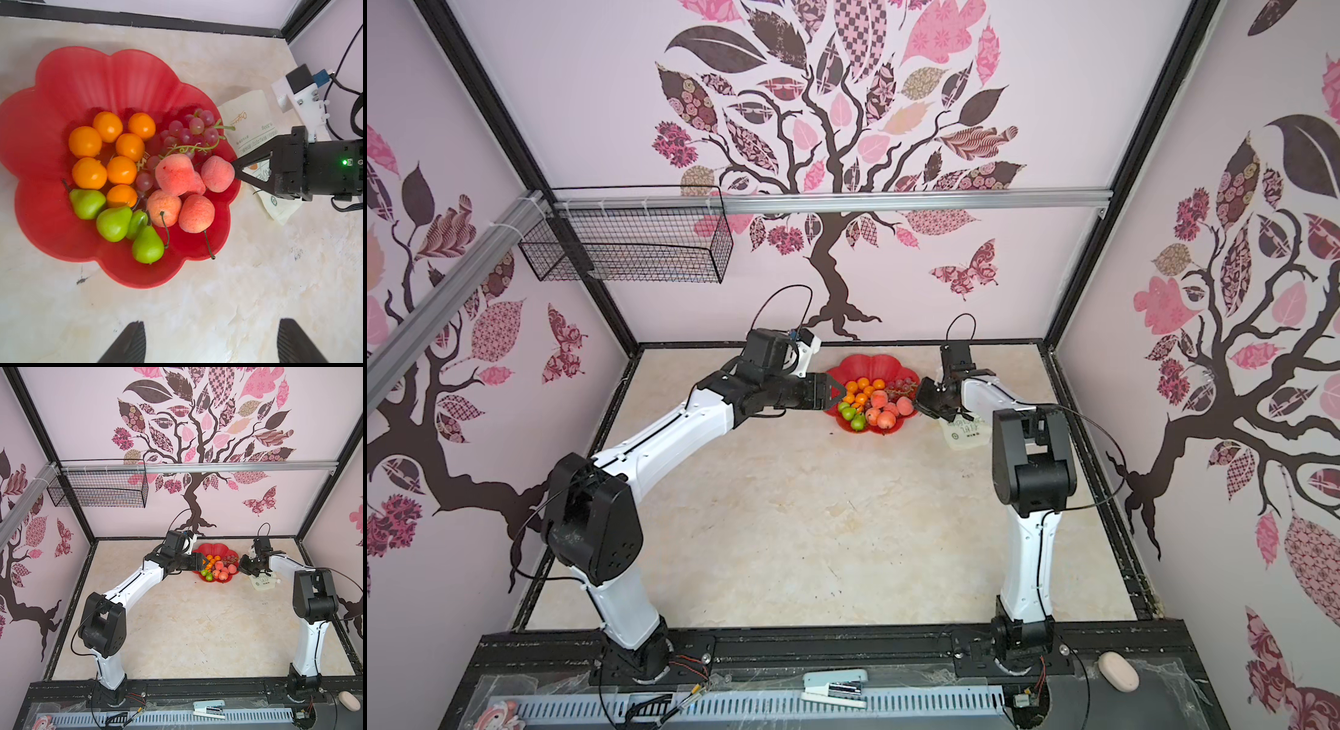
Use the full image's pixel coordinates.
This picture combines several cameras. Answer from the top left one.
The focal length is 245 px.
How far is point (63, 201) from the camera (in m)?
0.242
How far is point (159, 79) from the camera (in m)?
0.308
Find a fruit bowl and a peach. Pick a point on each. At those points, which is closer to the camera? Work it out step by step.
Fruit bowl: pixel (53, 102), depth ~ 24.6 cm
Peach: pixel (218, 174), depth ~ 29.6 cm
Comparison: 24.6 < 29.6
Closer: fruit bowl
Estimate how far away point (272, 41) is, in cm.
56.1
